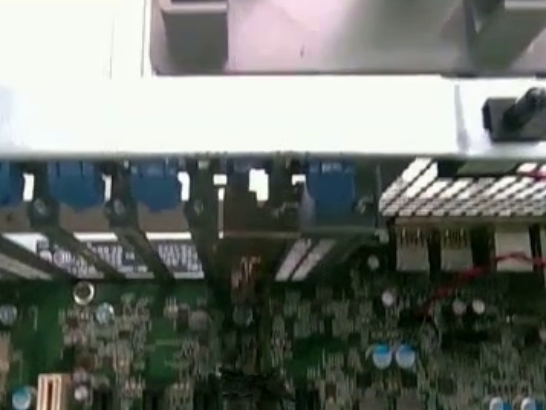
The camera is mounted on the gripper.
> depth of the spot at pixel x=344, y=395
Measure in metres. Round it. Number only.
0.25
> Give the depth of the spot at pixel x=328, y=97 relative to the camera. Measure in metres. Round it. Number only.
0.12
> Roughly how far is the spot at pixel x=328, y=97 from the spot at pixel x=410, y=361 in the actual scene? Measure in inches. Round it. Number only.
6
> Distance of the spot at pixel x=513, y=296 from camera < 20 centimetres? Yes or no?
no
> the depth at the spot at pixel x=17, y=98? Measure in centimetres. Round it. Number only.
11
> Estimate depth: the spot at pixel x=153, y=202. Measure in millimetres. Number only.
145
